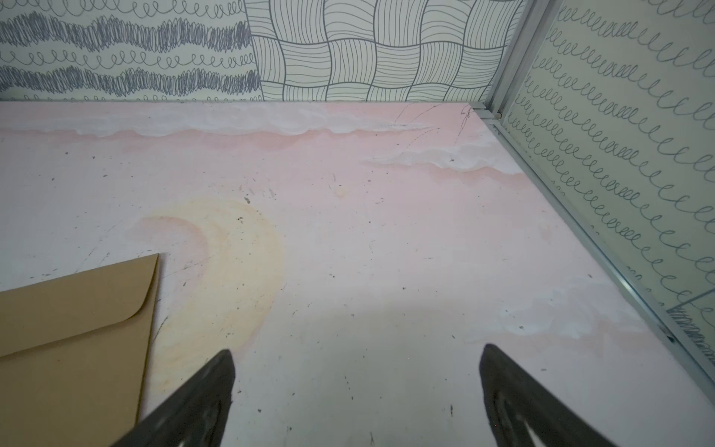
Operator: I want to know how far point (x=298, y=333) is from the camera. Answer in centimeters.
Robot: About 16.7 centimeters
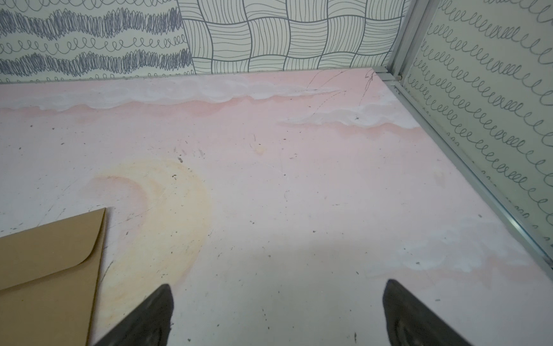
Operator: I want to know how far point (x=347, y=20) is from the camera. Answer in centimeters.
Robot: About 37.1 centimeters
